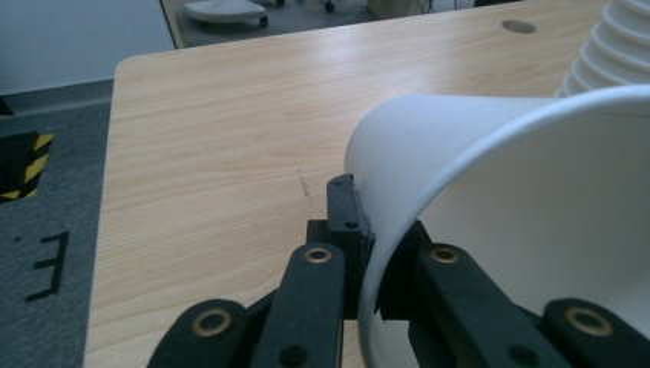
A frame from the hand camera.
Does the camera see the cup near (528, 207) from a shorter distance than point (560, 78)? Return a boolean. true
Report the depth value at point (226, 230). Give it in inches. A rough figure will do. around 9 in
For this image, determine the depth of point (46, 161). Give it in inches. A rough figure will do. around 43 in
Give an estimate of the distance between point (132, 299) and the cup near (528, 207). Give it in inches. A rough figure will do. around 9 in
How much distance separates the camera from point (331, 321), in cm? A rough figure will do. around 5 cm
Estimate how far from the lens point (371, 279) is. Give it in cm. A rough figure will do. around 8 cm
